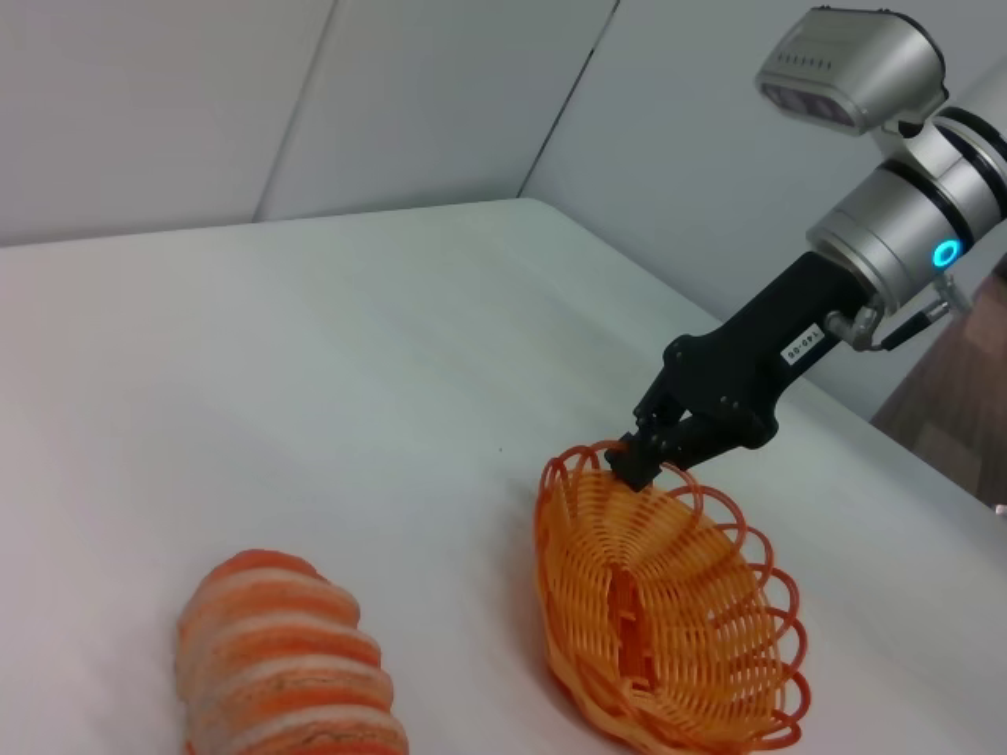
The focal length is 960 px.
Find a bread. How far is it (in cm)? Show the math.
Pixel: (284, 662)
Edges: (175, 651), (379, 651)
Span in the image = 379 - 175 = 204 px
Physical span ≈ 6.4 cm
Distance from the camera = focal length · physical span / span in the image = 960 · 6.4 / 204 = 30.1 cm
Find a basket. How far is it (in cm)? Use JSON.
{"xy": [663, 628], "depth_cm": 42.0}
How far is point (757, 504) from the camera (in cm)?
59.6
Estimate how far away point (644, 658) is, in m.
0.404
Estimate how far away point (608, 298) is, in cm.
77.5
